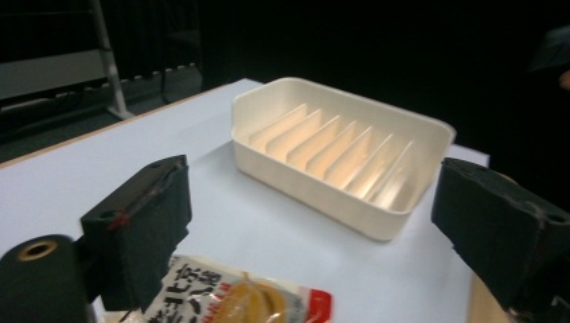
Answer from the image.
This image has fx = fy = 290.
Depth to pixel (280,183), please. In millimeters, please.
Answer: It's about 339 mm away.
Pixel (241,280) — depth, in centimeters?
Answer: Looks like 23.9 cm.
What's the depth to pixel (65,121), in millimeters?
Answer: About 1687 mm.
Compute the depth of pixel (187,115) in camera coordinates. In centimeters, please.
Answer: 50.2 cm.
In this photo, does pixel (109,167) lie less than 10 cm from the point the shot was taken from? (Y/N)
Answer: N
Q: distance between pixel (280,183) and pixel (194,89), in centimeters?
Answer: Around 205.9 cm, point to point.
